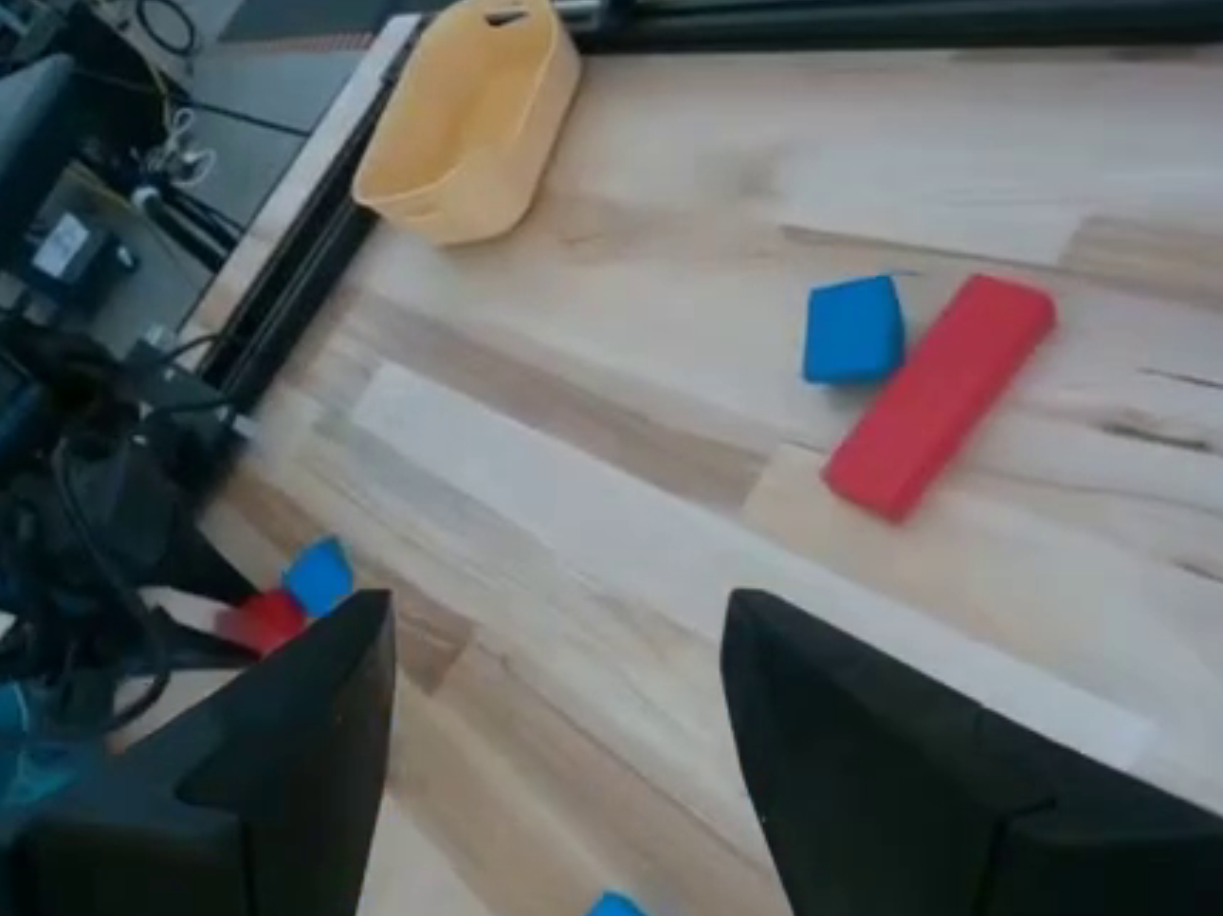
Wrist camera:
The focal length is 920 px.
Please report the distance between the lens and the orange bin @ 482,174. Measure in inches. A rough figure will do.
20 in.
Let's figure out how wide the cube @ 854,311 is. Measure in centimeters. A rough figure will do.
3 cm.
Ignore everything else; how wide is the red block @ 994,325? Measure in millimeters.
31 mm.
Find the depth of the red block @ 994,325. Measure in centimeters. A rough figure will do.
31 cm.
